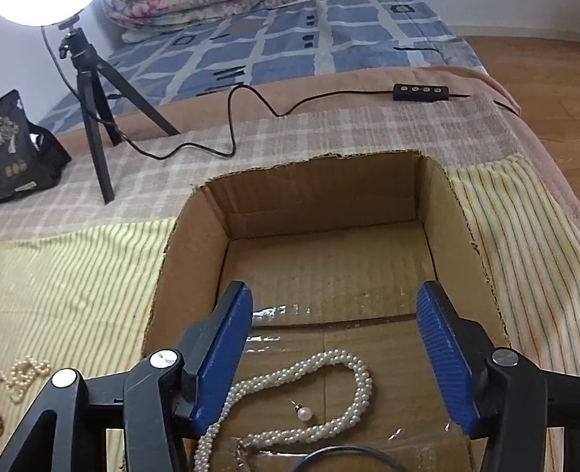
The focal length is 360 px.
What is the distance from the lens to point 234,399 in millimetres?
199

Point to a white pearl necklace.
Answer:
(330, 359)

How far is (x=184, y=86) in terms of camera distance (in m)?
0.601

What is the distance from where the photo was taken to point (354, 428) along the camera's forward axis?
17.7 cm

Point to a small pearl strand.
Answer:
(23,377)

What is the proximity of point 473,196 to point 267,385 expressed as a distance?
8.30 inches

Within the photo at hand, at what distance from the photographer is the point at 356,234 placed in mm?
261

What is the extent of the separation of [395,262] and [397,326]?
4.7cm

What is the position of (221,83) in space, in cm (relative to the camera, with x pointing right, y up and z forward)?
(-12.3, 25.5, 56.8)

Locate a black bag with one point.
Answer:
(0, 152)

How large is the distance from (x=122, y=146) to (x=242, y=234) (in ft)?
0.958

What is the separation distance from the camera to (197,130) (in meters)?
0.435

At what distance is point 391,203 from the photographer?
0.249 metres

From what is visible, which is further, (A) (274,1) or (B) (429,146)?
(A) (274,1)

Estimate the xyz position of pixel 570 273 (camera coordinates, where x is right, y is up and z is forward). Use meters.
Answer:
(0.192, -0.032, 0.193)

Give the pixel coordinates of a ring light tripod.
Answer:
(90, 98)

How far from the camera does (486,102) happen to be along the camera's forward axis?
340 millimetres

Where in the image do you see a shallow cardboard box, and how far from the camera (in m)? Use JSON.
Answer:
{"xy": [166, 292], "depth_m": 0.202}

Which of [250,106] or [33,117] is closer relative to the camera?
[250,106]

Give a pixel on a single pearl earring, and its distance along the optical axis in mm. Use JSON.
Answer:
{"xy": [304, 413], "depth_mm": 187}

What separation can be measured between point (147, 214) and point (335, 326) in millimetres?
225

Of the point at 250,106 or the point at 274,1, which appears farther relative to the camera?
the point at 274,1

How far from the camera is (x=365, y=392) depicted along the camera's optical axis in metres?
0.183
